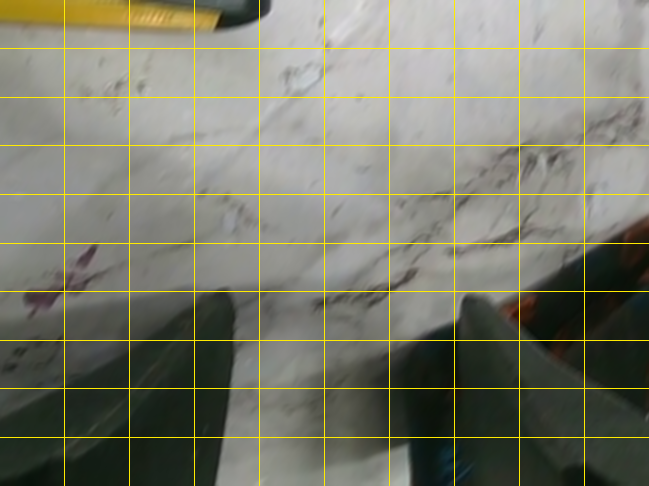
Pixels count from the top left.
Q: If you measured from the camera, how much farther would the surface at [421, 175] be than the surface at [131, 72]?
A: Along the optical axis, the surface at [421, 175] lies beyond the surface at [131, 72] by 0.048 meters.
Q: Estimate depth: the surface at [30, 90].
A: The surface at [30, 90] lies at roughly 0.122 meters from the camera.
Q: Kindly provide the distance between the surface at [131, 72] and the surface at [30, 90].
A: The actual distance between the surface at [131, 72] and the surface at [30, 90] is close to 0.017 meters.
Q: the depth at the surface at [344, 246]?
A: From the viewpoint of this photo, the surface at [344, 246] is 0.170 meters away.
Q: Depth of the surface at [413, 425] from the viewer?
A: The z-distance from the camera to the surface at [413, 425] is 0.193 meters.
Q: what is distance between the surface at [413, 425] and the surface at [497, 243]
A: From the surface at [413, 425] to the surface at [497, 243] it is 0.051 meters.
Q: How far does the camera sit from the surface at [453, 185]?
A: The distance between the lens and the surface at [453, 185] is 0.186 meters.
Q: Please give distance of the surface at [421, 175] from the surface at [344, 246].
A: The distance of the surface at [421, 175] from the surface at [344, 246] is about 0.026 meters.
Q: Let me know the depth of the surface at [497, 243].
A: The distance between the lens and the surface at [497, 243] is 0.202 meters.
